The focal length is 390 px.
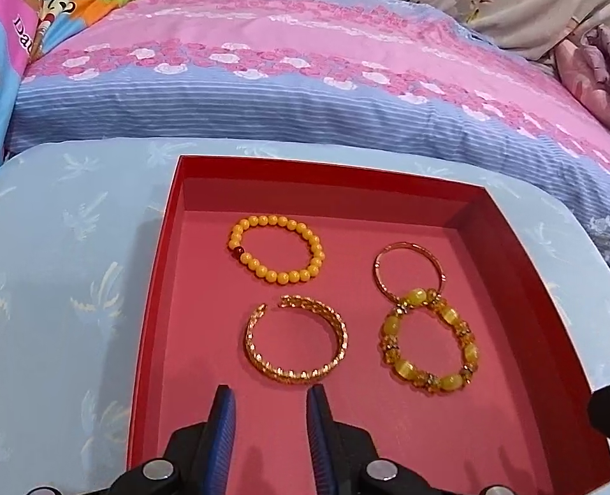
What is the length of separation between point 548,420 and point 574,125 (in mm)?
725

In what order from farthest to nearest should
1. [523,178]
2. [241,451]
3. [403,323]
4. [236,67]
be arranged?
[523,178], [236,67], [403,323], [241,451]

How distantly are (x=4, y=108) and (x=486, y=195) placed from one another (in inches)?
19.04

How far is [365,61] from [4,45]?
1.575 ft

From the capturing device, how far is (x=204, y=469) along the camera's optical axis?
0.073m

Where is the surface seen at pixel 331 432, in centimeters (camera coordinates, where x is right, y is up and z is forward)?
(0.7, -4.6, 9.0)

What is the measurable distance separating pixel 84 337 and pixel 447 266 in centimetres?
26.1

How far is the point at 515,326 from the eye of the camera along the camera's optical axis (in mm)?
247

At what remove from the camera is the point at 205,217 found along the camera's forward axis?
28.1cm

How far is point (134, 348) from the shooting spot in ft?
0.661

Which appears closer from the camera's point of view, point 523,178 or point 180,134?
point 180,134

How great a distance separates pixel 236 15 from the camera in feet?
2.060

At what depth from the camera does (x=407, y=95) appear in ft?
1.518

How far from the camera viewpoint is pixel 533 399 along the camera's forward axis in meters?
0.216

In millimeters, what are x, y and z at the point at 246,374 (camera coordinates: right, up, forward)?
(-31, -68, 202)

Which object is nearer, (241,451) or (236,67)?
(241,451)

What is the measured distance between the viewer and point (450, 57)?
704 mm
